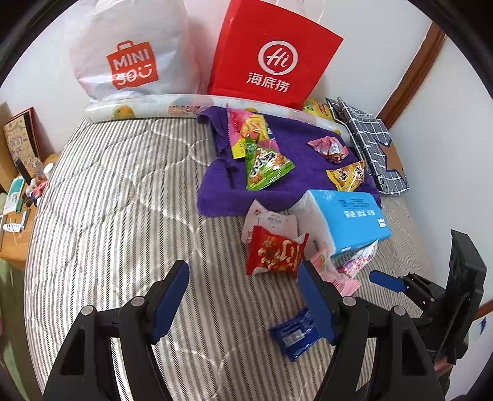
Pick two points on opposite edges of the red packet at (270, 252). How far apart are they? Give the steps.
Physical size: about 5.9 cm
Endpoints: (249, 249), (301, 258)
Size in pixels = sqrt((301 - 249)^2 + (258 - 249)^2) = 53 px
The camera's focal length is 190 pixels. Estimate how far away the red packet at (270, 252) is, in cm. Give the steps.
Distance from the camera = focal length * physical size / size in pixels = 190 * 5.9 / 53 = 21.2 cm
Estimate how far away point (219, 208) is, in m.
0.222
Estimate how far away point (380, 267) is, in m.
0.266
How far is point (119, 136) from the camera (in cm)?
25.8
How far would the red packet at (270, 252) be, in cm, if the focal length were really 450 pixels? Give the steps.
Distance from the camera = focal length * physical size / size in pixels = 450 * 5.9 / 53 = 50.1 cm
